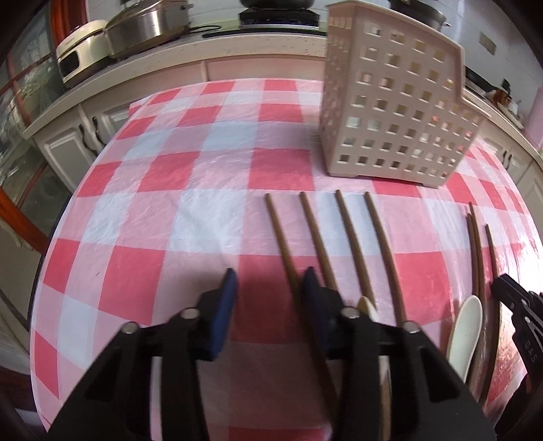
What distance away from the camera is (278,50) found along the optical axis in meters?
0.28

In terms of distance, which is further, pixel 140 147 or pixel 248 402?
pixel 140 147

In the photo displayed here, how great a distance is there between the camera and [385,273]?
5.14 inches

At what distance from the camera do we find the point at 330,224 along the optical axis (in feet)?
0.50

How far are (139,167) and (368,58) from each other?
238mm

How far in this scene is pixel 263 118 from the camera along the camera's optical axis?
0.24 meters

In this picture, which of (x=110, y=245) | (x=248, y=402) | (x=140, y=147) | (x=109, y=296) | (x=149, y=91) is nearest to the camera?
(x=248, y=402)

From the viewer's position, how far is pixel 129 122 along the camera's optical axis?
10.74 inches

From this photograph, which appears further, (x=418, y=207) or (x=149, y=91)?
(x=149, y=91)

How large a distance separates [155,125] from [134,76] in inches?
7.83

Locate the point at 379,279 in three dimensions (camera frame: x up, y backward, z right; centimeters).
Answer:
(-3.9, -12.8, 7.6)

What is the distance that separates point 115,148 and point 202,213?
0.692 feet

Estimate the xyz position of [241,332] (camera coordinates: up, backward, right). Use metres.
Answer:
(-0.065, -0.113, -0.017)

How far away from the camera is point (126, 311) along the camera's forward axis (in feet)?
0.38

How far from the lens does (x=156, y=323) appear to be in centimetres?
11.3

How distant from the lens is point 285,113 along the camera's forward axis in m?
0.25

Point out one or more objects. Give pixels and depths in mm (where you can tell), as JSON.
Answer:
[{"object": "rice cooker", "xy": [78, 57]}, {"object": "lidded steel pan", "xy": [146, 24]}, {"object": "checked tablecloth", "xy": [152, 203], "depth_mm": 168}, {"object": "perforated beige utensil caddy", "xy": [390, 118], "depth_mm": 123}]

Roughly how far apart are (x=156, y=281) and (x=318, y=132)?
222mm
